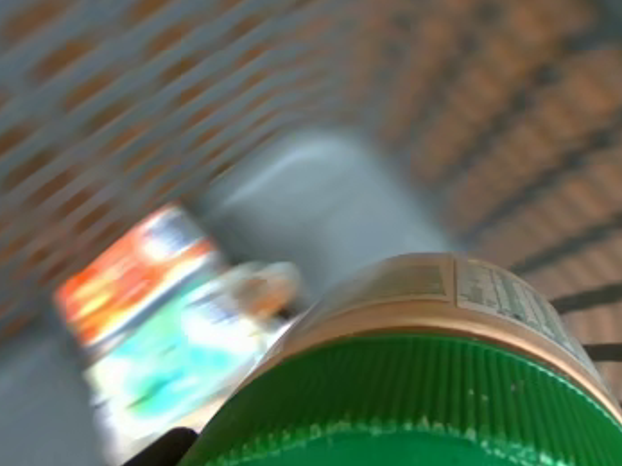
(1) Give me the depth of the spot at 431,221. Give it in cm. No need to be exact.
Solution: The spot at 431,221 has a depth from the camera of 39 cm.
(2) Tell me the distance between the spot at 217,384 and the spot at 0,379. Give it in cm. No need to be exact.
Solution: Measured in 3D, the distance from the spot at 217,384 to the spot at 0,379 is 14 cm.
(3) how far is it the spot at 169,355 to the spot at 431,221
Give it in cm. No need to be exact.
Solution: distance from the spot at 169,355 to the spot at 431,221 is roughly 19 cm
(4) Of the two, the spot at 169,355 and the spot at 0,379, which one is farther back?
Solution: In this photo, of the spot at 169,355 and the spot at 0,379, the more distant one is the spot at 0,379.
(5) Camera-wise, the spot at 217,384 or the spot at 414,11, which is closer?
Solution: Checking the spot at 217,384 against the spot at 414,11, the one with less depth is the spot at 414,11.
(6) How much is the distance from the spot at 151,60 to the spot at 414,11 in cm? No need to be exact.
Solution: Between the spot at 151,60 and the spot at 414,11, the distance is 12 cm.
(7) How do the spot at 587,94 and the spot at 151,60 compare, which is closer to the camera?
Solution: Out of the spot at 587,94 and the spot at 151,60, closest to the camera is the spot at 587,94.
